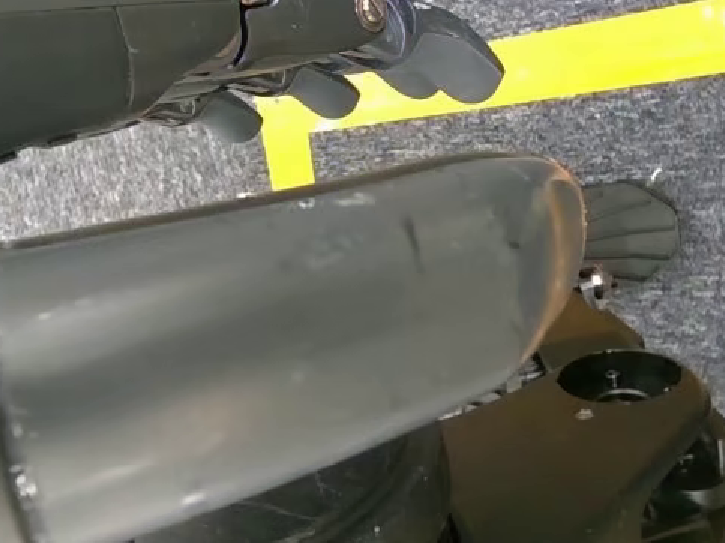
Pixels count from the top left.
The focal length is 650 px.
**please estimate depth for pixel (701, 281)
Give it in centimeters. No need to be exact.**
About 59 cm.

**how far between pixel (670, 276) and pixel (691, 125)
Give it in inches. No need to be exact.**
About 5 in.

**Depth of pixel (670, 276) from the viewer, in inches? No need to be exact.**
About 24 in.

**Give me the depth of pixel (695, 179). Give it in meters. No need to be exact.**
About 0.57 m.

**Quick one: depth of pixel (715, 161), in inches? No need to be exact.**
About 22 in.

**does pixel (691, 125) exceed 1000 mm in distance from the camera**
No.

